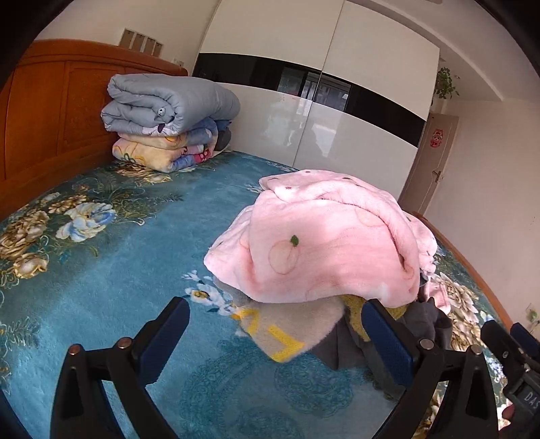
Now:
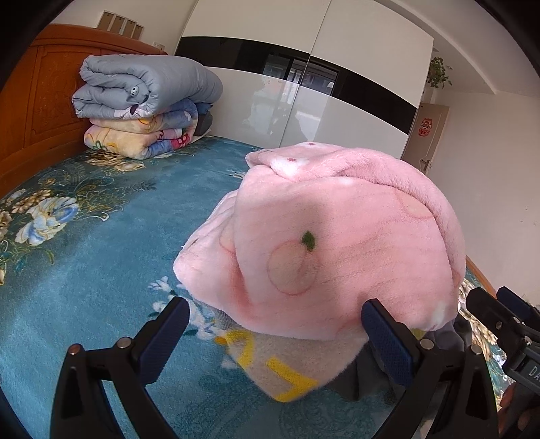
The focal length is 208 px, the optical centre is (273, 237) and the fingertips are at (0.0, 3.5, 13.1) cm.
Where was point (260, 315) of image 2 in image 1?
[263, 289]
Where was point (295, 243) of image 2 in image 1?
[286, 242]
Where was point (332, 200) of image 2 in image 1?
[310, 215]
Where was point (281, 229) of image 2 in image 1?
[278, 233]
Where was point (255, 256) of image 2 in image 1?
[261, 250]
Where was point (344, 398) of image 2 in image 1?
[327, 368]
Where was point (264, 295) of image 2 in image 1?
[266, 274]
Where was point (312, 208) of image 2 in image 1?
[298, 220]
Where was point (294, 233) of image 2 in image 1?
[286, 236]
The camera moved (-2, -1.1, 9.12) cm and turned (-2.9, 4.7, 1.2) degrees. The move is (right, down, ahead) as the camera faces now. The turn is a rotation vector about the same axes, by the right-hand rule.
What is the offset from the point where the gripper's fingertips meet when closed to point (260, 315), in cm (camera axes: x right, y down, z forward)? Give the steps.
Same point in image 1: (263, 289)
Lens distortion: too large to triangulate
Depth by eye ≈ 15.3 cm
Right of the camera ≈ -1.0 cm
Down from the camera ≈ 6.1 cm
From the fingertips = (right, down, depth) - fingertips = (-1.0, 6.1, 15.3) - (0.0, 3.5, 13.1) = (-1.0, 2.6, 2.2) cm
Between the fingers? no
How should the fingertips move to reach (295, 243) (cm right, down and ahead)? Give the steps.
Same point in image 1: (286, 242)
Lens distortion: small
Without the rotation = (286, 242) rotated by (2.9, -4.7, -1.2) degrees = (269, 231)
Disparity in x = 269 - 295 = -26 px
Pixels from centre = 269 - 273 = -4 px
Depth = (focal length * move right - pixels from centre * move ahead) / disparity = (208 * (-2) - (-4) * 9.12) / (-26) = (-416 - (-36.48)) / (-26) = -379.52 / (-26) = 14.6 cm
Right of the camera = (x - centre x) * depth / focal length = (295 - 273) * 14.6 / 208 = 1.5 cm
Down from the camera = (y - centre y) * depth / focal length = (243 - 237) * 14.6 / 208 = 0.4 cm
From the fingertips = (right, down, depth) - fingertips = (1.5, 0.4, 14.6) - (0.0, 3.5, 13.1) = (1.5, -3.1, 1.5) cm
Between the fingers? no
